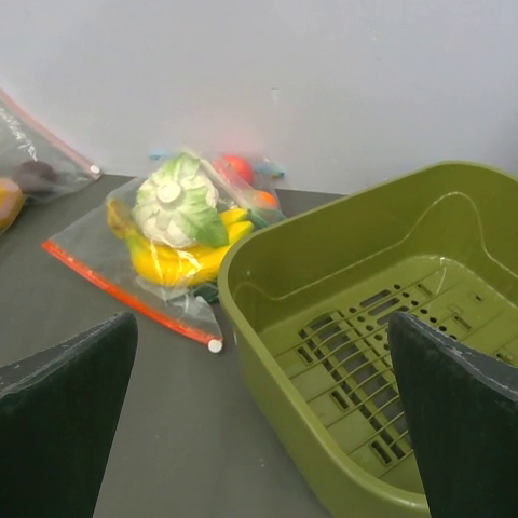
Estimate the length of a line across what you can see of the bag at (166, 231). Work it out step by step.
Physical size ≈ 23.1 cm
Opposite edges: (127, 305), (207, 158)
Size in pixels = √((207 − 127)² + (305 − 158)²) = 167 px
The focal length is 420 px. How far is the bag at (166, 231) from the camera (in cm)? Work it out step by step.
Depth = focal length × physical size / size in pixels = 420 × 23.1 / 167 = 58.1 cm
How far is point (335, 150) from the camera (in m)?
0.68
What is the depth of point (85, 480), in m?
0.11
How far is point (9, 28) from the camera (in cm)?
59.0
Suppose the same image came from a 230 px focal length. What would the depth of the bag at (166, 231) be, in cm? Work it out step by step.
Depth = focal length × physical size / size in pixels = 230 × 23.1 / 167 = 31.8 cm
